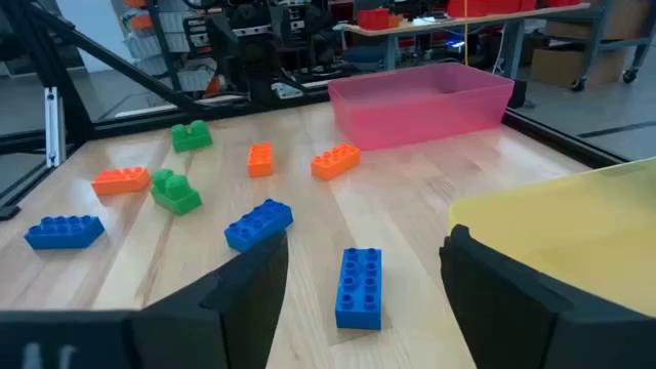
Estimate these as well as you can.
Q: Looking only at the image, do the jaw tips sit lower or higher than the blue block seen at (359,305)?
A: Higher.
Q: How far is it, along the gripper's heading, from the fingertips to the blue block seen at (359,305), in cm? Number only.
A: 8.8
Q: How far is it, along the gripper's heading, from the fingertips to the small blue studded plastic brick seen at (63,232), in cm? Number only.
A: 20.3
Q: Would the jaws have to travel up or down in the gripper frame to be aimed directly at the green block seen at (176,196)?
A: down
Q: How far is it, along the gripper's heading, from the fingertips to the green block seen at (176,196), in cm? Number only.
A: 24.9
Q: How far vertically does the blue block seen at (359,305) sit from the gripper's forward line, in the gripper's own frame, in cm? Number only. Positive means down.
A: 10.1
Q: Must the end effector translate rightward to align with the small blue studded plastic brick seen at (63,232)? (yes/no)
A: No.
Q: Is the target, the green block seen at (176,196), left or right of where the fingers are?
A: left
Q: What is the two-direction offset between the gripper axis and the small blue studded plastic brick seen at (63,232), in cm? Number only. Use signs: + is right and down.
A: [-28.6, 10.7]
